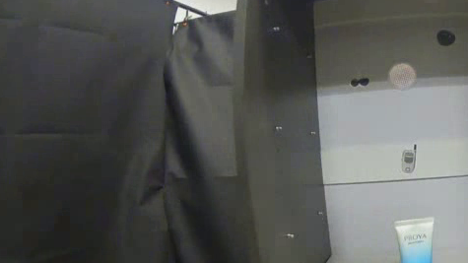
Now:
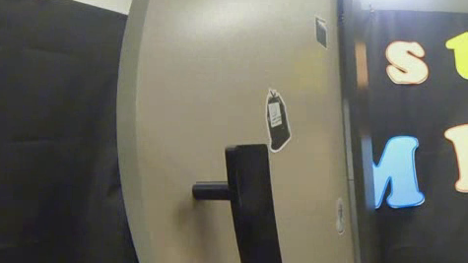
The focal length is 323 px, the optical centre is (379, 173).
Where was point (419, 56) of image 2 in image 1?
out of view
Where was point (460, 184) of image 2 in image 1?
out of view
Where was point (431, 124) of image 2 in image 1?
out of view
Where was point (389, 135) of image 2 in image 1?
out of view
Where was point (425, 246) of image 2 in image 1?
out of view
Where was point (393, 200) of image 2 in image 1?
out of view
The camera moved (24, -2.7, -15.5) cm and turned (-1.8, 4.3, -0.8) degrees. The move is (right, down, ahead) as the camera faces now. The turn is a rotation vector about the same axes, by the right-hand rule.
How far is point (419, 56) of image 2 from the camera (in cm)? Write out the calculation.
In image 1: out of view, so can't triangulate
Estimated depth ~ 129.8 cm
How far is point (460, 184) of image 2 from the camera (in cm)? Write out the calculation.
In image 1: out of view, so can't triangulate
Estimated depth ~ 123.6 cm
